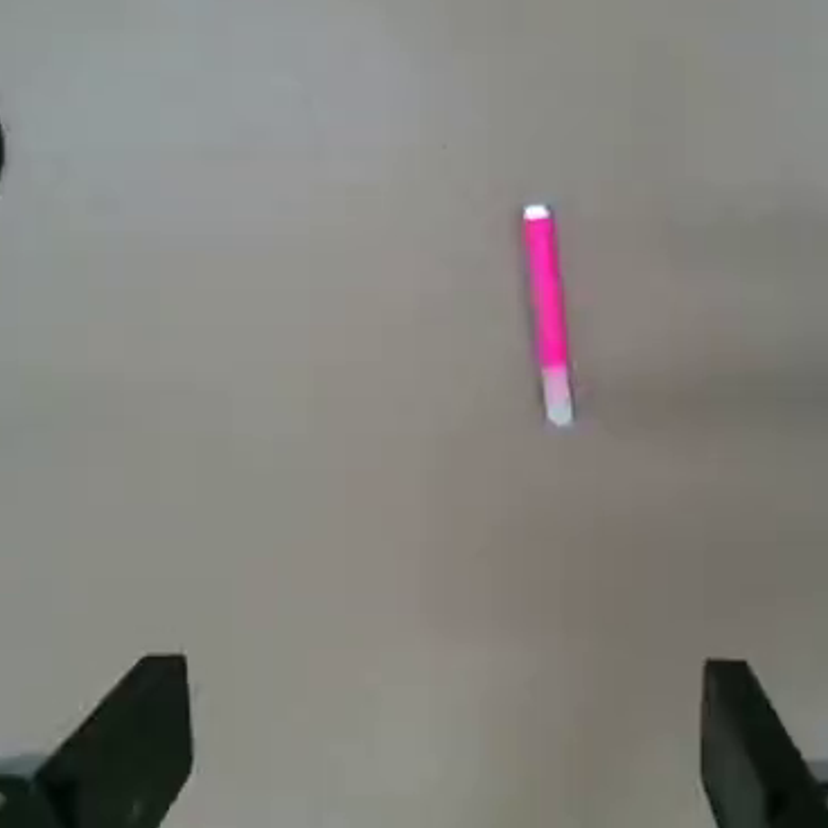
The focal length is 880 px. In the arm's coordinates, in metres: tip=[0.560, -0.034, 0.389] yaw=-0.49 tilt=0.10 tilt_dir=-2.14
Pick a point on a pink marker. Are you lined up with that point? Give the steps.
Pink marker: pixel (547, 285)
Spot straight below the gripper: (500, 326)
Offset right in the image ≈ 0.028 m
Offset up in the image ≈ 0.026 m
Image right, in the arm's axes = (cos(yaw), sin(yaw)) = (cos(-0.49), sin(-0.49)) = (0.882, -0.471)
Image up, in the arm's axes = (-sin(yaw), cos(yaw)) = (0.471, 0.882)
Move = offset right × image right + offset up × image up = 0.028 × (0.882, -0.471) + 0.026 × (0.471, 0.882) = (0.037, 0.010) m
Target = tip + move = (0.560, -0.034) + (0.037, 0.010) = (0.597, -0.024) m
Distance to move = √(0.037² + 0.010²) = 0.038 m
Lined up (within 0.02 m)? 0.038 ≥ 0.02, so no
